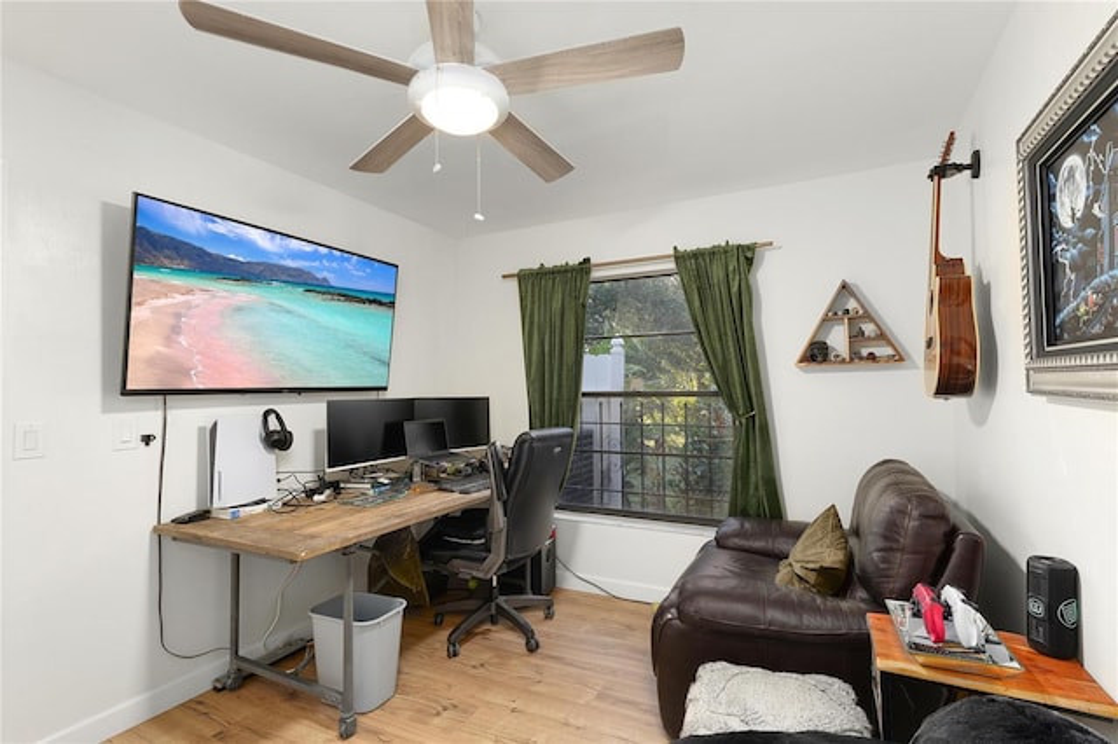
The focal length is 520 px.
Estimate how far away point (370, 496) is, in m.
2.721
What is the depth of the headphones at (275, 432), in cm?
264.3
